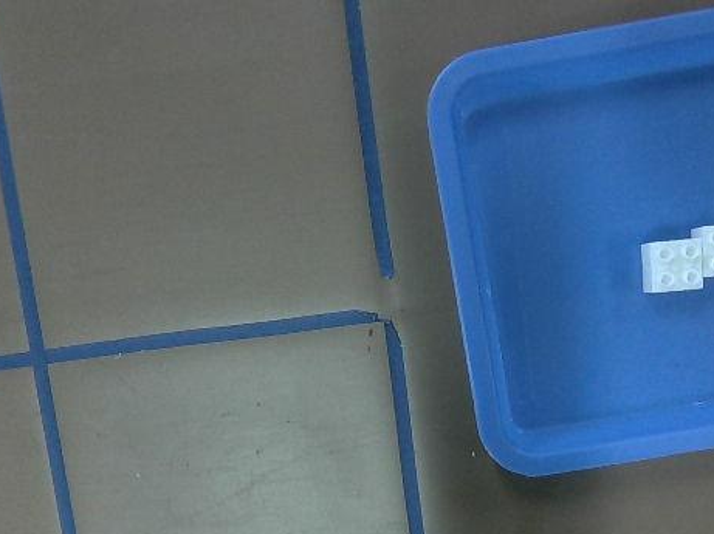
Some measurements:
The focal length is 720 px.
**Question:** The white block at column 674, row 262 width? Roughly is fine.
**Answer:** around 4 cm

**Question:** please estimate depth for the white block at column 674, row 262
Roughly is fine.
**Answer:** around 45 cm

